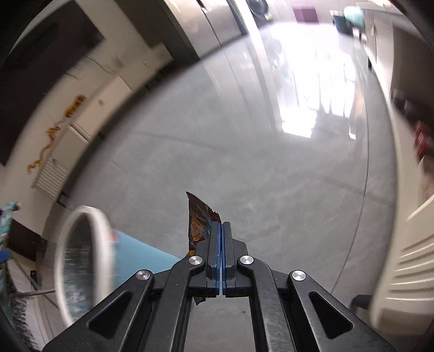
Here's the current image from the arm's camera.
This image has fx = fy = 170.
Prompt: Give me the depth of point [308, 111]. Use a full sentence.
Response: The camera is separated from point [308, 111] by 0.489 m.

Prompt: I want the depth gap: how far behind point [223, 186] is point [261, 70]? Use a full sentence.
Response: The difference in camera distance, point [261, 70] minus point [223, 186], is 0.296 m.

Prompt: Checking: how far is point [164, 183] from my camera right now? Use a full sentence.
Response: Point [164, 183] lies at roughly 0.565 m from the camera.

Prompt: How far from point [225, 124] is point [261, 70]? Use a full sentence.
Response: The segment joining point [261, 70] and point [225, 124] has a length of 0.491 m.

Prompt: How far from the camera would you say point [158, 201] is? Use a full sentence.
Response: Relative to the camera, point [158, 201] sits at a depth of 0.531 m.

Prompt: Work out how far point [225, 124] is from the camera's viewpoint. Use a full sentence.
Response: The scene depth at point [225, 124] is 0.601 m.

